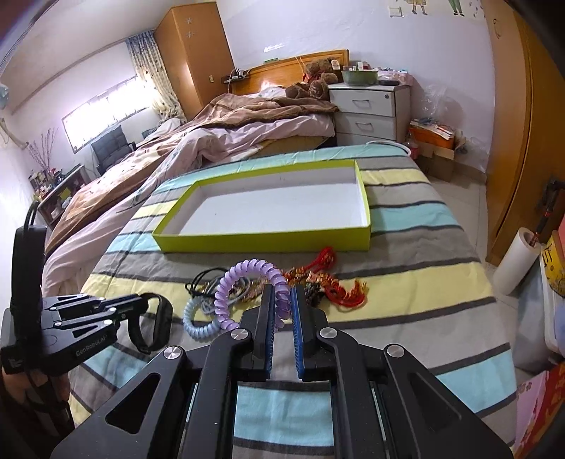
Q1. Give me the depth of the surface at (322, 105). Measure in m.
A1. Approx. 1.092 meters.

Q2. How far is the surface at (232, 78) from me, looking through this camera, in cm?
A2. Approx. 185.5 centimeters.

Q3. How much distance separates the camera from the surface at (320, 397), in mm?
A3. Approx. 123 millimeters.

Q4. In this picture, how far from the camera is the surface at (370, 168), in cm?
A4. Approx. 33.3 centimeters.

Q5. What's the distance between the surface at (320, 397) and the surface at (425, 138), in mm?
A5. Approx. 1420 millimeters.

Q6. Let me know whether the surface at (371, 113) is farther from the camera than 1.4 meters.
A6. No.

